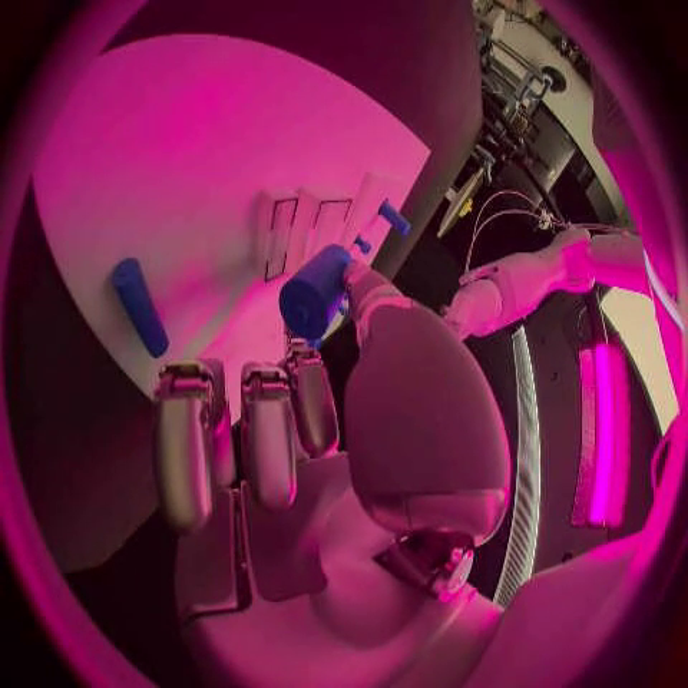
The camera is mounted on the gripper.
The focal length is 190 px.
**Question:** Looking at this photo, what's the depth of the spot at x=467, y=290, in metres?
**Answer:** 0.318 m

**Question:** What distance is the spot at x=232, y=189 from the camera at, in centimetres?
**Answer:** 8.4 cm

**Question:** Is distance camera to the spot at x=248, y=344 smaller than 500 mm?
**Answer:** yes

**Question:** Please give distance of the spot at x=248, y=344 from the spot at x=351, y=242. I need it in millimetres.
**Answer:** 161 mm

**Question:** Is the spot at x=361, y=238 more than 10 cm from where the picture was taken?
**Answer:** yes

